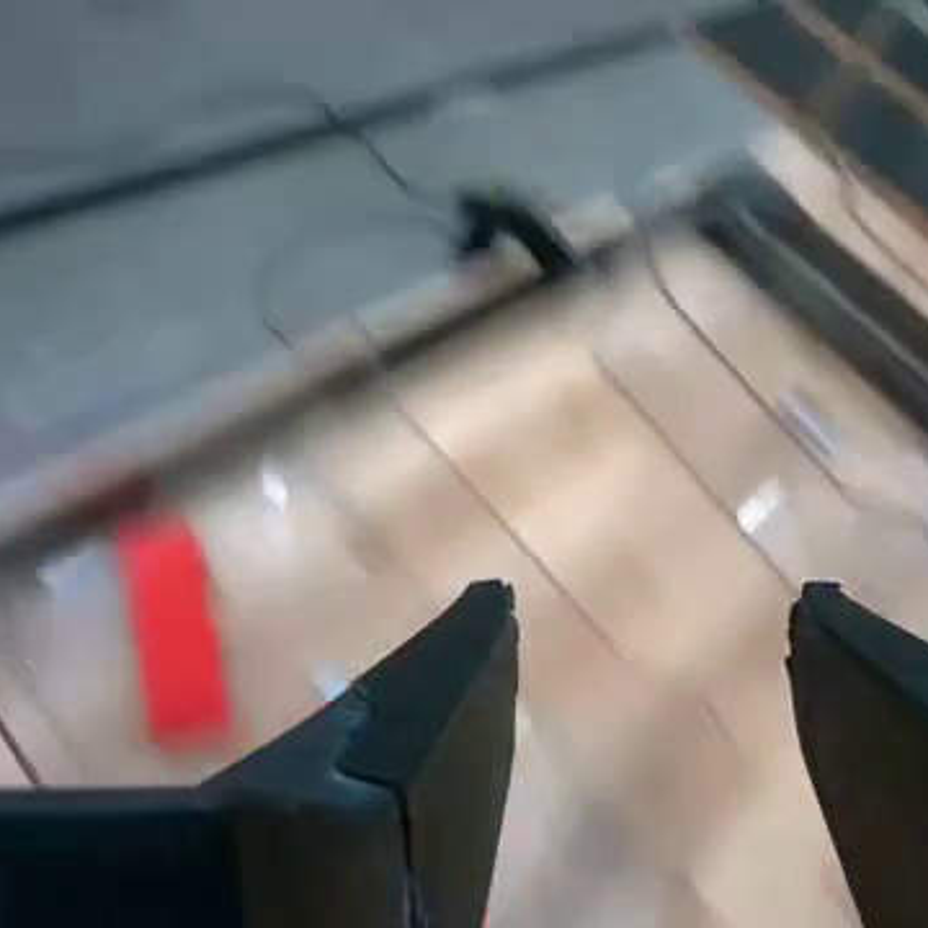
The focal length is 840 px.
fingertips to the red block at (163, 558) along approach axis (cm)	21.3
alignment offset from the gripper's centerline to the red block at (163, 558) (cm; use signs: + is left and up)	+18.2, -9.5
